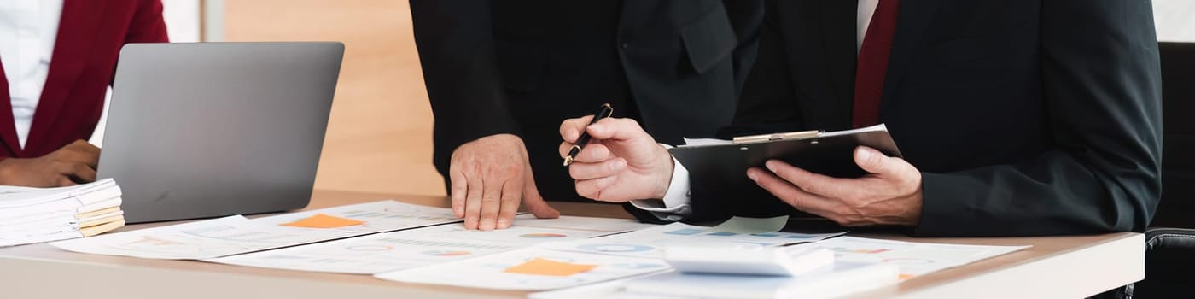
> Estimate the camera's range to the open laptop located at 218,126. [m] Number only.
2.50
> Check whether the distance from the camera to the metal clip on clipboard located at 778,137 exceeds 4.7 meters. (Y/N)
N
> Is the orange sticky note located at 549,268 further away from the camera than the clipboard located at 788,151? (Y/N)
N
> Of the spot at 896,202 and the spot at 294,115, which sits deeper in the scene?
spot at 294,115
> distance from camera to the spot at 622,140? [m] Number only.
2.35
